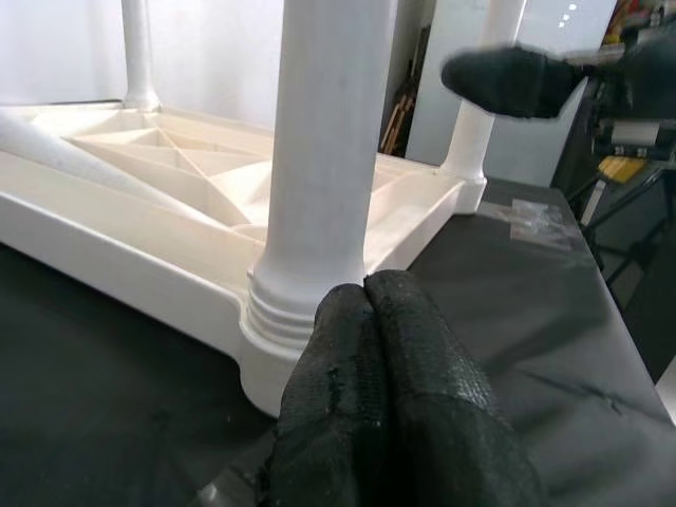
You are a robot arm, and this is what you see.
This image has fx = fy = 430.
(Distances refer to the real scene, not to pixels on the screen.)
point 36,486 / point 633,88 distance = 30.1cm
point 36,486 distance from lens = 15.1cm
depth reading for point 633,88 = 21.0cm
point 343,352 depth estimate = 6.5cm
3D dist point 350,132 to point 465,128 = 33.7cm
depth reading for point 162,397 = 19.4cm
point 465,128 observed depth = 46.3cm
point 371,168 observed depth = 17.7cm
